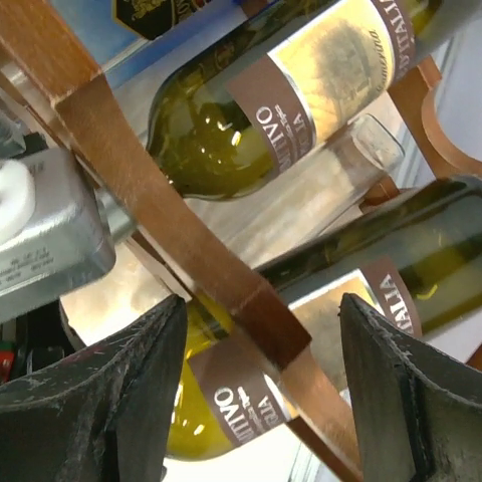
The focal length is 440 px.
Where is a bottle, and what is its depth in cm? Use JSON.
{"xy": [430, 256], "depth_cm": 20.1}
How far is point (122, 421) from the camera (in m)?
0.082
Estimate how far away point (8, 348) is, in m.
0.141
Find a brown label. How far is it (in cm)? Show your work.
Position in the image: (244, 402)
Edge pixels: (214, 346), (262, 434)
Size in pixels = √((262 − 214)² + (434 − 346)²) = 100 px
Physical size ≈ 4.7 cm
Depth = focal length × physical size / size in pixels = 440 × 4.7 / 100 = 20.7 cm
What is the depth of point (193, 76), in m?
0.191
